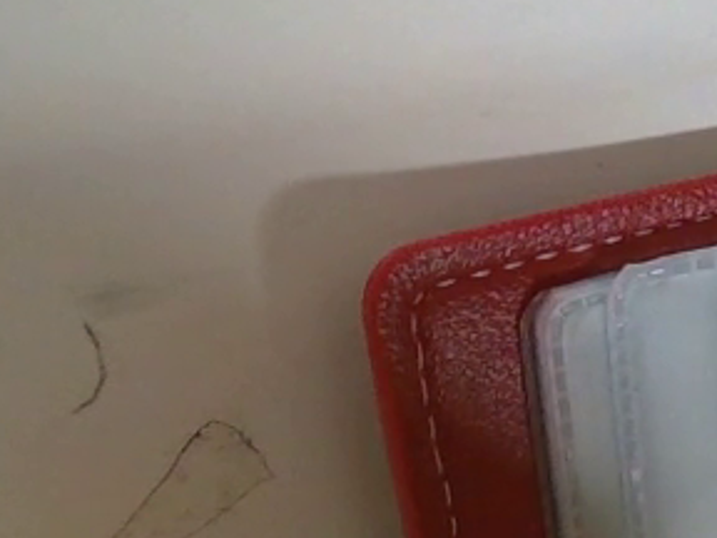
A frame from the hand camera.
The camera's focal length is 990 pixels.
how far away is the point at <285, 51> from the camera in this shot
Answer in a sentence. -> The scene depth at the point at <285, 51> is 8.0 cm.
Can you tell how far the point at <469, 108> is from the camera? Answer in a sentence. -> Along the camera's viewing axis, the point at <469, 108> is 8.3 cm out.
Please estimate how far the point at <60, 90> lies from the point at <613, 160>. Answer in a sentence. -> The Euclidean distance from the point at <60, 90> to the point at <613, 160> measures 4.4 cm.
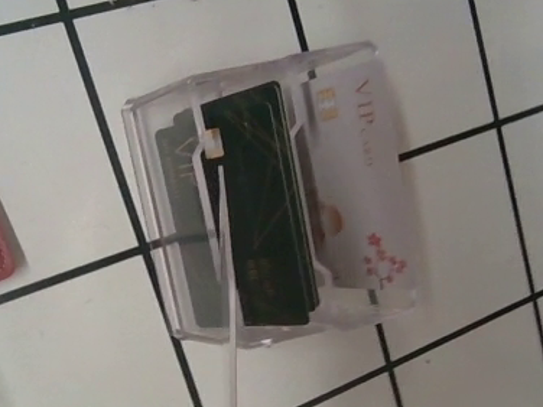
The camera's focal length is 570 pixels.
how far away is the point at <83, 2> from the camera in this shot
Answer in a sentence. -> The scene depth at the point at <83, 2> is 23.4 cm.
Can you tell how far the point at <350, 72> is from the camera? Answer in a sentence. -> Along the camera's viewing axis, the point at <350, 72> is 21.9 cm out.
Please estimate how far the point at <506, 238> lies from the point at <83, 2>. Answer in a sentence. -> The Euclidean distance from the point at <506, 238> to the point at <83, 2> measures 24.5 cm.
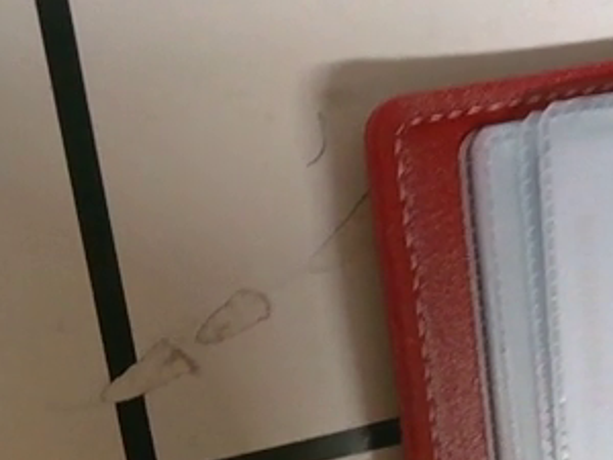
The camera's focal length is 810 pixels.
how far away is the point at <489, 283> from the camera in this shot
Answer in a sentence. -> The scene depth at the point at <489, 283> is 10.6 cm.
Can you tell how far the point at <393, 70> is from the camera? Answer in a sentence. -> Along the camera's viewing axis, the point at <393, 70> is 11.0 cm out.
Please estimate how far the point at <76, 60> lies from the point at <421, 283>. Answer in a sentence. -> The Euclidean distance from the point at <76, 60> to the point at <421, 283> measures 5.1 cm.
